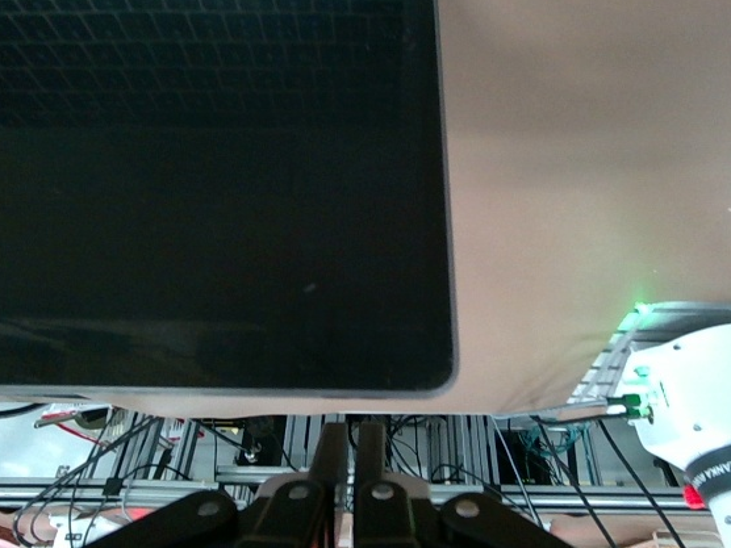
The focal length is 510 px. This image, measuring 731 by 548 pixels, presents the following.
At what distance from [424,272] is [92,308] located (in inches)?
3.80

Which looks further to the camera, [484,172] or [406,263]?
[484,172]

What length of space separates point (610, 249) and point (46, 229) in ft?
1.24

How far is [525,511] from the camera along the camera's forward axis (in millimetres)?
880

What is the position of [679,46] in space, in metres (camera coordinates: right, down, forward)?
(0.171, -0.124, 0.266)

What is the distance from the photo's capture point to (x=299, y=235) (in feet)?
0.52

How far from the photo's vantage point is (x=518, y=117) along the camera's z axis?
1.003 ft

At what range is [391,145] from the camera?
17.8 cm

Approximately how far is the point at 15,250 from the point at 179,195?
0.168ft

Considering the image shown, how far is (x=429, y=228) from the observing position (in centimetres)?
15.9

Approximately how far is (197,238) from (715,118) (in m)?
0.31

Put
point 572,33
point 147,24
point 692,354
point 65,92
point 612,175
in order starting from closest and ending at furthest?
point 65,92, point 147,24, point 572,33, point 612,175, point 692,354

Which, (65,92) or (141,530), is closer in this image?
(141,530)

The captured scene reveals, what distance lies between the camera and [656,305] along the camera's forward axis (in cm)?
46.0

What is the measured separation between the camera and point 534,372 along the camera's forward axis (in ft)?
1.87

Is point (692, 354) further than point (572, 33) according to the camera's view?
Yes

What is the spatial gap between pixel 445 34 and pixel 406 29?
0.214 feet

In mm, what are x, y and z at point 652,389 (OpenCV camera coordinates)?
(295, 119, 508)

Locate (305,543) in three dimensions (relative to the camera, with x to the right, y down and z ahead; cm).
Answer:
(-1.2, 5.4, 10.2)

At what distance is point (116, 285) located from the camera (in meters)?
0.15

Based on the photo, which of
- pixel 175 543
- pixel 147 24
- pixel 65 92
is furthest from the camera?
pixel 147 24

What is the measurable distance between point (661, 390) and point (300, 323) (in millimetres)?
472

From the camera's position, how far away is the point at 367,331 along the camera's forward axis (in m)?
0.14
